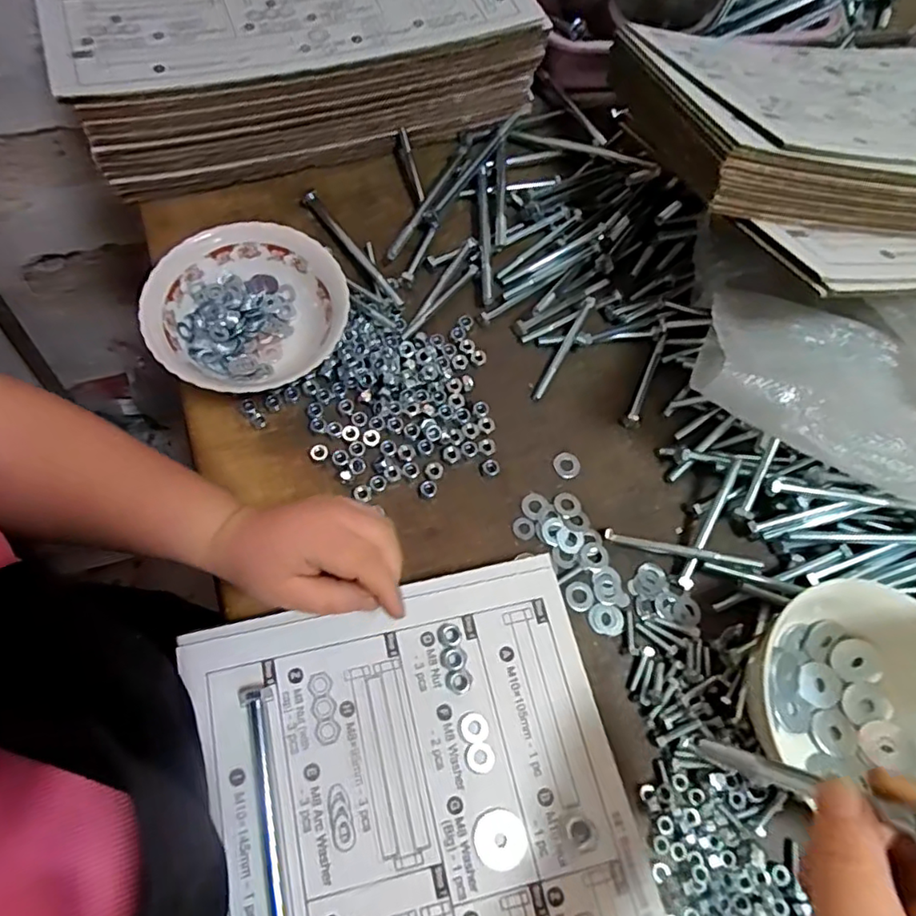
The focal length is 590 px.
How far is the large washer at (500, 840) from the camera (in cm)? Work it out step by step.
Endpoints: (501, 808), (501, 872)
Physical size: about 3.5 cm
Size in the image = 872 - 808 = 64 px
Depth = focal length * physical size / size in the image = 590 * 3.5 / 64 = 32.3 cm
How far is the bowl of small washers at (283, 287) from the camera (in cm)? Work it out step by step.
Endpoints: (137, 311), (350, 309)
Physical size: about 16.2 cm
Size in the image = sqrt((350 - 137)^2 + (311 - 309)^2) = 213 px
Depth = focal length * physical size / size in the image = 590 * 16.2 / 213 = 44.9 cm
